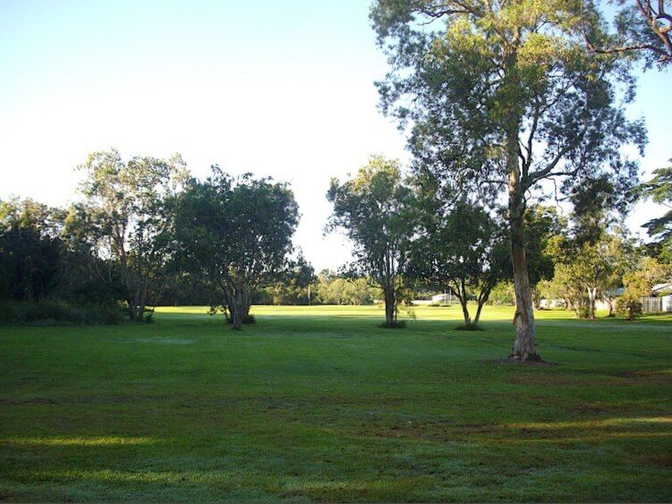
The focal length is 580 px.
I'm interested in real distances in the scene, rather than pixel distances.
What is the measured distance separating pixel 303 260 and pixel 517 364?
3755cm

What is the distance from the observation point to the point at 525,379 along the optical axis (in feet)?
62.9

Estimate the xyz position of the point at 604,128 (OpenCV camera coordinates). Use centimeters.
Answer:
(1095, -502, 2336)

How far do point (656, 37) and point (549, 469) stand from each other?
1630cm

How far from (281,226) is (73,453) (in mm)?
46971

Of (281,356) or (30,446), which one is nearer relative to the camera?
(30,446)

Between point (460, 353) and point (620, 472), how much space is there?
2222cm

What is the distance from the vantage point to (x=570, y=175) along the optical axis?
24.1 metres

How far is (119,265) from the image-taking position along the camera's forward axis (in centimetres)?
7159

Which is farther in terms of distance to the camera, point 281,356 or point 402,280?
point 402,280

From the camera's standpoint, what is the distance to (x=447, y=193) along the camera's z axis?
23803 mm

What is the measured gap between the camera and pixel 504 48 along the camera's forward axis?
2329 centimetres

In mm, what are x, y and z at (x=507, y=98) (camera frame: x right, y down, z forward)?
(6248, -5608, 20939)

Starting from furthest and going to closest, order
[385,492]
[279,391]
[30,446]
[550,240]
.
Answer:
[550,240] → [279,391] → [30,446] → [385,492]

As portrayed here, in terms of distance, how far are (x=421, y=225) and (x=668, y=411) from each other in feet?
46.5

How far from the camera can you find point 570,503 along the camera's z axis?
6.63 m

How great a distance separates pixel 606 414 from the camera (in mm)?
12738

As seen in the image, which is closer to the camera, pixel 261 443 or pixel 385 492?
pixel 385 492

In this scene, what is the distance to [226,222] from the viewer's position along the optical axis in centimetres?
5354

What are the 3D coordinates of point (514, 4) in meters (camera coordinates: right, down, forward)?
(6.78, -9.39, 21.79)

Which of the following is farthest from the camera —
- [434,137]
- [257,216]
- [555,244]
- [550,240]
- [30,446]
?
[257,216]

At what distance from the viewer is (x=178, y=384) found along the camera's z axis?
17.2 m

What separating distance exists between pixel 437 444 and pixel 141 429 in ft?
17.8
